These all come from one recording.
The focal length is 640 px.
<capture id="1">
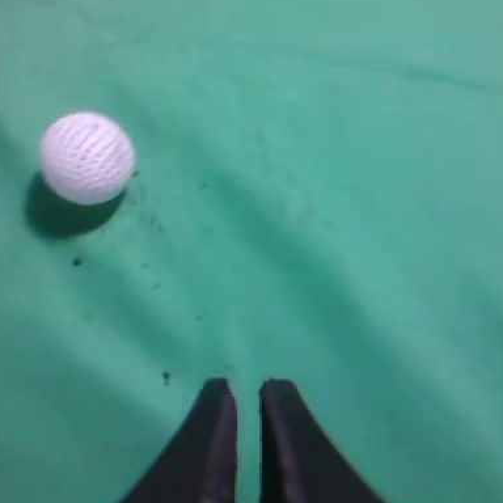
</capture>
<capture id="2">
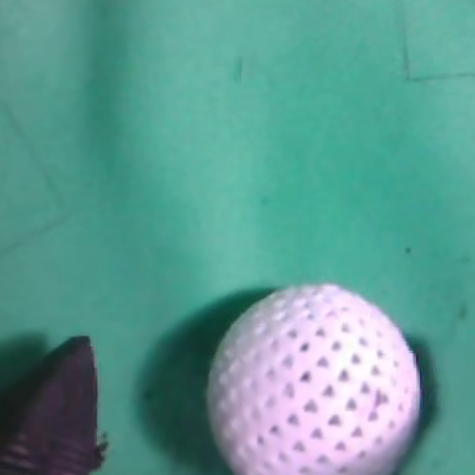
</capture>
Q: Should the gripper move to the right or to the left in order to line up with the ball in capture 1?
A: Left
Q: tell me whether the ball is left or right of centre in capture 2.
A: Right
